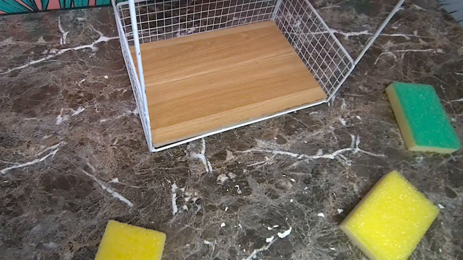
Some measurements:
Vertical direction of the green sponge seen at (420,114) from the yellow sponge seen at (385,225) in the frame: up
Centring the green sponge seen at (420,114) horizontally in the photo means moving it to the left.
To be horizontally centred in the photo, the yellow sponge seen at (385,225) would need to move left.
